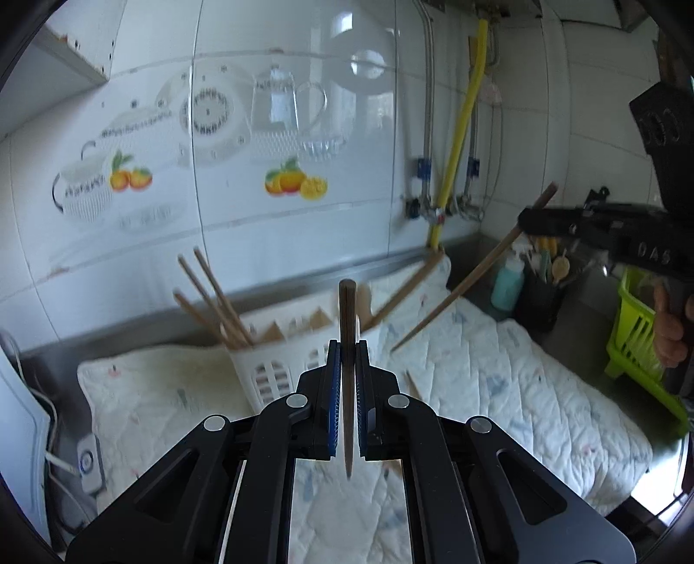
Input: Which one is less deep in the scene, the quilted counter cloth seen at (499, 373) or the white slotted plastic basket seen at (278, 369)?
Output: The white slotted plastic basket is nearer.
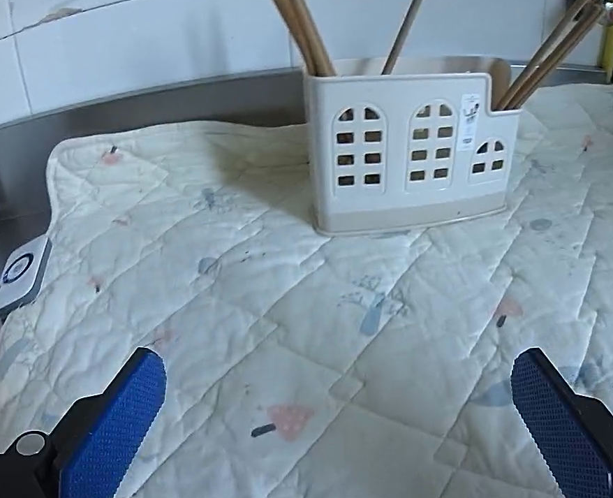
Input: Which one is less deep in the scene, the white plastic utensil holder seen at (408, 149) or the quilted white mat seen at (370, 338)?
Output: The quilted white mat is nearer.
